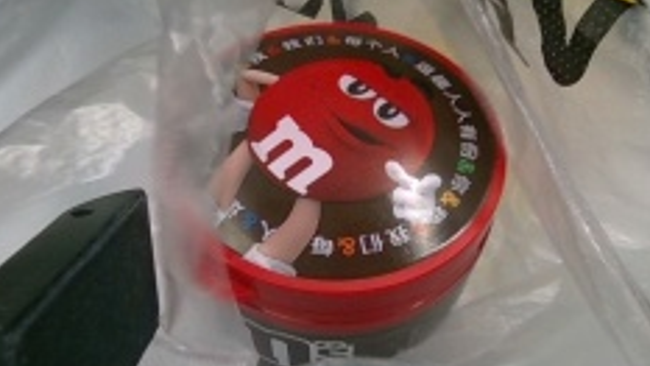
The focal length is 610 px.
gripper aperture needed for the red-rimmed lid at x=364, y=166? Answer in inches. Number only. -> 1.8
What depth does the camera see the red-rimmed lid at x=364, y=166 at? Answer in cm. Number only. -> 10.7
